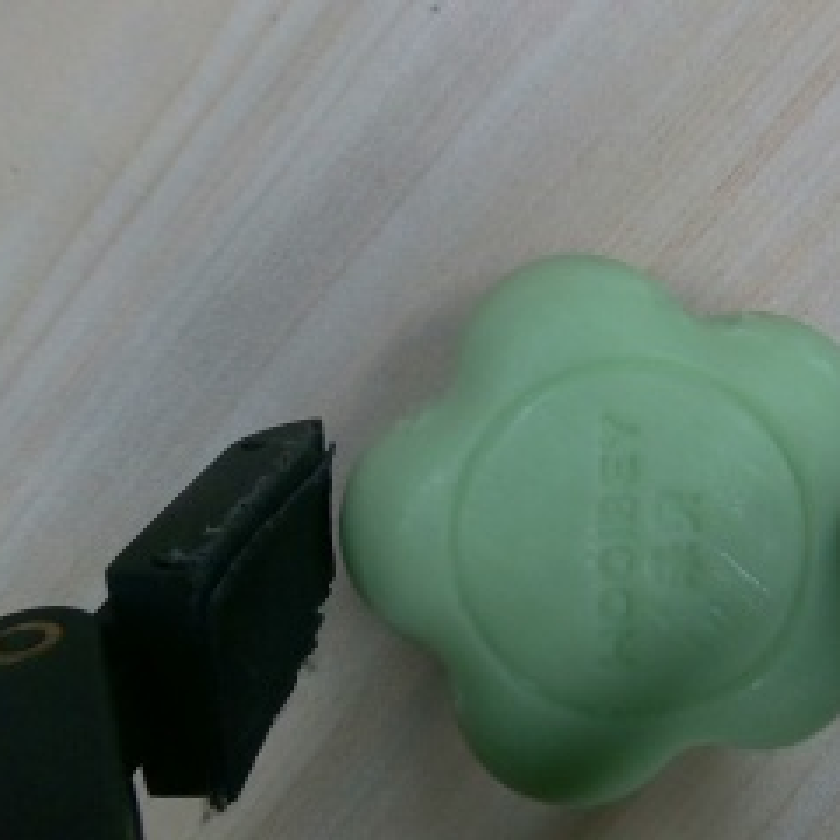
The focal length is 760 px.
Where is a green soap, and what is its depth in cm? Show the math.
Position in the image: (596, 516)
Opposite edges: (610, 264), (610, 796)
Apparent size = 796 - 264 = 532 px
Real size ~ 5.9 cm
Depth = focal length * real size / apparent size = 760 * 5.9 / 532 = 8.4 cm
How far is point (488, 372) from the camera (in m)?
0.083
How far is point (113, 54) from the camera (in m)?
0.119
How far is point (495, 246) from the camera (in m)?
0.118
